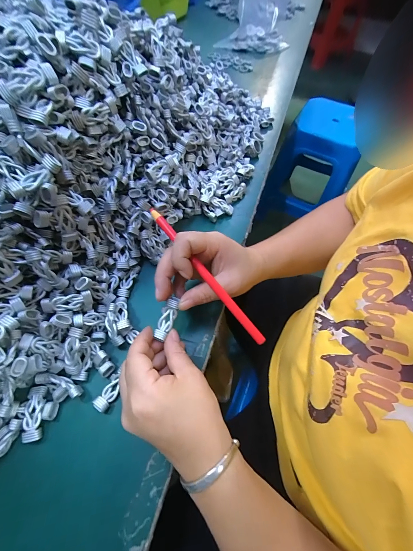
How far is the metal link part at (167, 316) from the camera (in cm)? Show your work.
Opposite edges: (175, 297), (159, 341)
True span across the line of sight ≈ 4.7 cm
Span in pixels = sqrt((175 - 159)^2 + (341 - 297)^2) = 47 px
Focal length ≈ 240 px
Depth = focal length * true span / span in pixels = 240 * 4.7 / 47 = 24.0 cm
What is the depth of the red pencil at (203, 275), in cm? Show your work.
Opposite edges: (150, 209), (263, 343)
True span across the line of sight ≈ 17.1 cm
Span in pixels = sqrt((263 - 150)^2 + (343 - 209)^2) = 175 px
Depth = focal length * true span / span in pixels = 240 * 17.1 / 175 = 23.5 cm
